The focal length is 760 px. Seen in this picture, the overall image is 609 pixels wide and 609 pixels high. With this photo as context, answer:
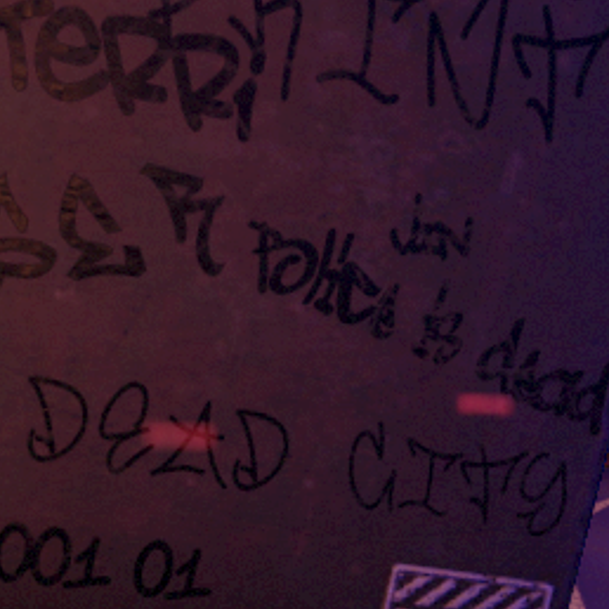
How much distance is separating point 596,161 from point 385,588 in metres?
2.35

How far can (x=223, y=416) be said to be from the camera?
3556mm

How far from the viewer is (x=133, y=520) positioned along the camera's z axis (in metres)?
3.53

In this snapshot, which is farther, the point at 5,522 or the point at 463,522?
the point at 463,522

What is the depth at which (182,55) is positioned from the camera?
3.50 m

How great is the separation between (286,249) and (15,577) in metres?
1.99

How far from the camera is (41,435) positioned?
137 inches

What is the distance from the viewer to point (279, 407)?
11.8 ft

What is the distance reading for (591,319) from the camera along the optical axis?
373cm

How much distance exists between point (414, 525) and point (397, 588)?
347mm

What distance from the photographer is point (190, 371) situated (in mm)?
3534

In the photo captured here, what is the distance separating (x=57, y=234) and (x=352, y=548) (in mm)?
2007

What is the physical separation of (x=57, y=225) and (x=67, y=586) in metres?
1.67

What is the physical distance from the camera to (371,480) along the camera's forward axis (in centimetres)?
364

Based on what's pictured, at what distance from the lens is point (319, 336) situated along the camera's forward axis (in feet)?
11.8

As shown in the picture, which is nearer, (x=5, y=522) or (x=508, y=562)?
(x=5, y=522)

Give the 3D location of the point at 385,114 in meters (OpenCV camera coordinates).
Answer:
(0.38, -0.83, 3.59)

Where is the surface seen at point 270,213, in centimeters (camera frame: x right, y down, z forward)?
(-14, -39, 355)

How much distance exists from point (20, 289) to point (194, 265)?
762 mm

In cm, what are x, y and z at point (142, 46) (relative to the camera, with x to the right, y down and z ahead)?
(-67, -106, 348)

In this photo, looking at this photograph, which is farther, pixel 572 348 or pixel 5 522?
pixel 572 348
